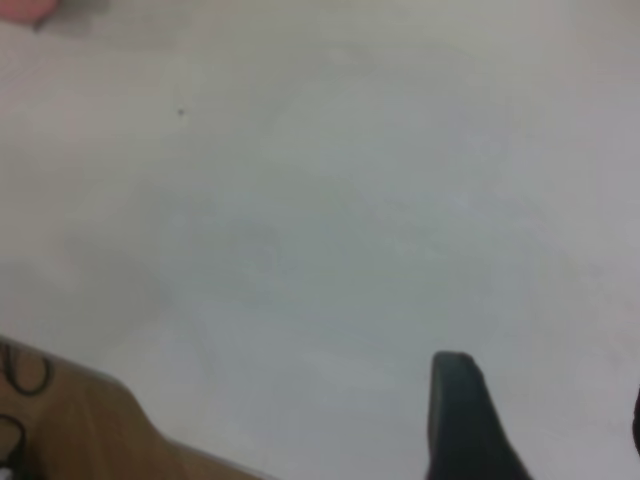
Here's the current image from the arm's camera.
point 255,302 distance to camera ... 46.9 cm
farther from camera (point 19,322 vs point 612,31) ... Point 612,31
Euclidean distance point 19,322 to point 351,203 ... 27.4 cm
